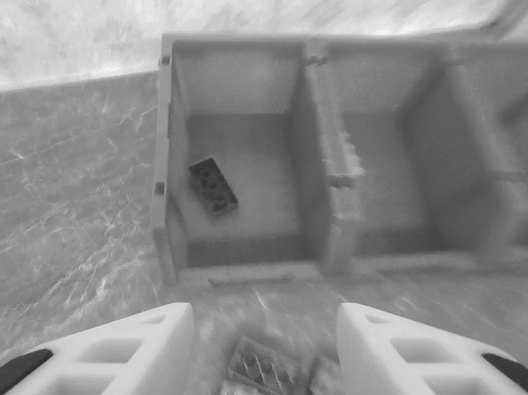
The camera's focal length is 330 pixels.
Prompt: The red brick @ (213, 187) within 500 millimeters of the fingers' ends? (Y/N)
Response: Y

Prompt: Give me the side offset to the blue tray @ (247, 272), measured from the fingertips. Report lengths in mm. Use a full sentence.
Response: The left/right gap between the gripper fingers and the blue tray @ (247, 272) measures 14 millimeters to the left.

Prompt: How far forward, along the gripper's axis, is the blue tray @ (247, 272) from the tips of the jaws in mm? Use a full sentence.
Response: The approach-axis offset between the TCP and the blue tray @ (247, 272) is 159 millimeters.

